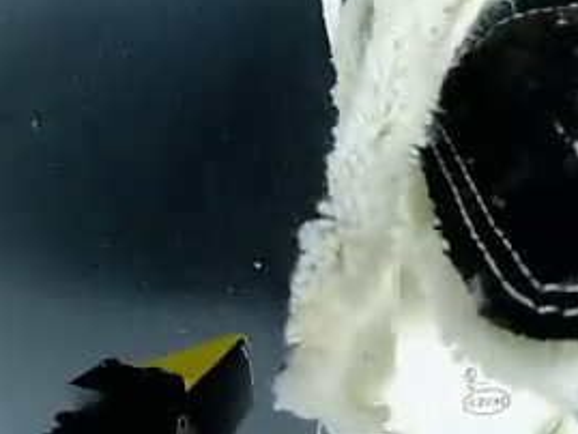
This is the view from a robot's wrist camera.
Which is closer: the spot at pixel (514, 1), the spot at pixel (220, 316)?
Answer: the spot at pixel (514, 1)
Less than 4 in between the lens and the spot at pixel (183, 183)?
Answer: no
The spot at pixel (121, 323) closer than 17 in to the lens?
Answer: yes
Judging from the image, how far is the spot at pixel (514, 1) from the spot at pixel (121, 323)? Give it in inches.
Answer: around 7.2 in
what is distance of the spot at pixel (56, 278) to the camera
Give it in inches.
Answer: around 7.2 in
